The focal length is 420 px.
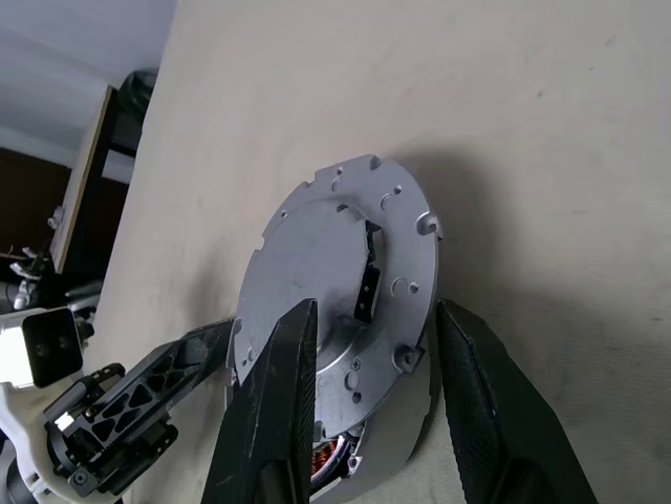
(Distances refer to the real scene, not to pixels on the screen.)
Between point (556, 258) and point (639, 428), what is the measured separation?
3.9 centimetres

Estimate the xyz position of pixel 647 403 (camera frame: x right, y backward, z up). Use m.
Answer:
(0.063, -0.081, -0.030)

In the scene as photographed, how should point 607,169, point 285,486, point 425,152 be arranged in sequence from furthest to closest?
point 425,152, point 607,169, point 285,486

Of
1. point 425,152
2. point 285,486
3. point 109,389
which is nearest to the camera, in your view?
point 285,486

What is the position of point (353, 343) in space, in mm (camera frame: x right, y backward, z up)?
(6, -108, -24)

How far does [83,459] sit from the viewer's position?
18.8 centimetres

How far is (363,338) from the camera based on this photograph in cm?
10.6

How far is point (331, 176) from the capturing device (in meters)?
0.141

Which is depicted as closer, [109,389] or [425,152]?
[425,152]

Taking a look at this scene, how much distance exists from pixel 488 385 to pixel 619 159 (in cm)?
6.5

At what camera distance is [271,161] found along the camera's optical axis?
0.243 meters

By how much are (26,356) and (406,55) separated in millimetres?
237

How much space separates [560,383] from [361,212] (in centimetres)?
6.6

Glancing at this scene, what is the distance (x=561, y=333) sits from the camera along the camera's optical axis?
9.6 cm

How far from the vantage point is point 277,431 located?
0.064 meters

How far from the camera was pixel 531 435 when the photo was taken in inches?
2.52

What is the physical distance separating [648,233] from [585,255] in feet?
0.042

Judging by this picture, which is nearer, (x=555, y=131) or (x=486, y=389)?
(x=486, y=389)

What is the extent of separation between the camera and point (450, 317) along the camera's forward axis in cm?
8.6

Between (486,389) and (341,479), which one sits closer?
(486,389)

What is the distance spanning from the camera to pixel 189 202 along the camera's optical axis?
1.135 ft

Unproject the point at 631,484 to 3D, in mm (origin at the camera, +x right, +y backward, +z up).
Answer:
(58, -80, -45)

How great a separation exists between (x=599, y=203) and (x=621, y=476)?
2.29 inches
